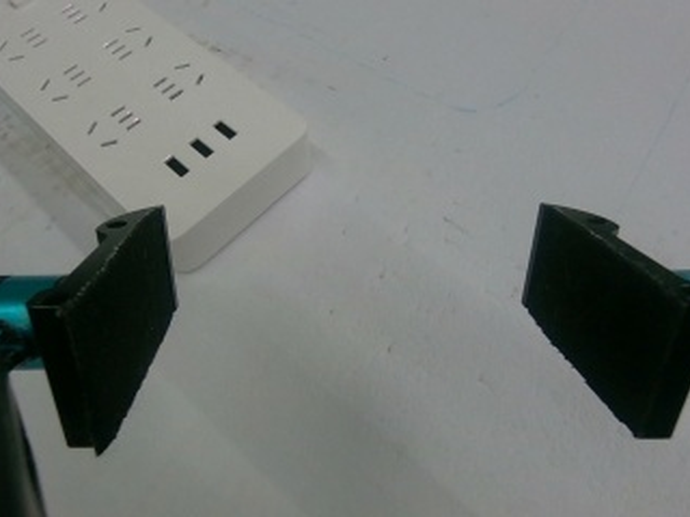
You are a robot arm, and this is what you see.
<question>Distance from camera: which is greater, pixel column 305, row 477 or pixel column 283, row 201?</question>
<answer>Pixel column 283, row 201 lies farther out.</answer>
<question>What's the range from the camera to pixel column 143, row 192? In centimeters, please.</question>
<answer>The depth is 19.0 centimetres.</answer>
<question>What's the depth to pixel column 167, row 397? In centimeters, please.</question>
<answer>It's about 18.1 centimetres away.</answer>
